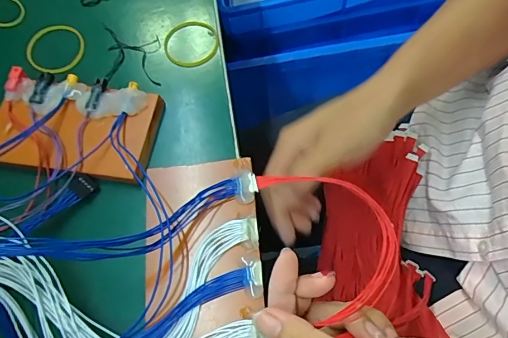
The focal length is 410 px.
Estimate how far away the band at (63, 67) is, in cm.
34.1
